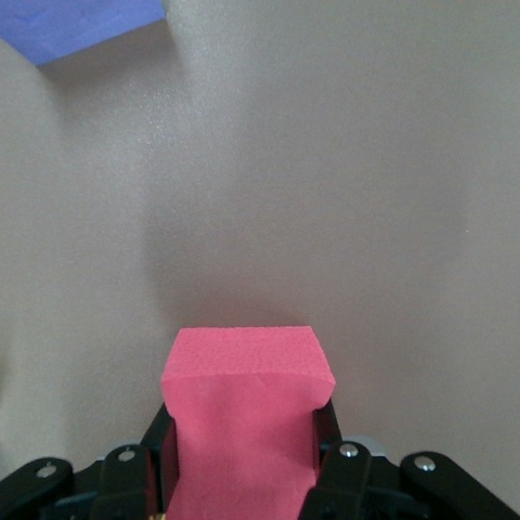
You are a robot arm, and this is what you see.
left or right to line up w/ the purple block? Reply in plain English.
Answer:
Left for the purple block.
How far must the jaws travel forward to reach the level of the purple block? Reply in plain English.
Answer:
The purple block: 1.0 cm.
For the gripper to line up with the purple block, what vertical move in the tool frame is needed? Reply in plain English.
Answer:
That's 14.7 cm up, gripper frame.
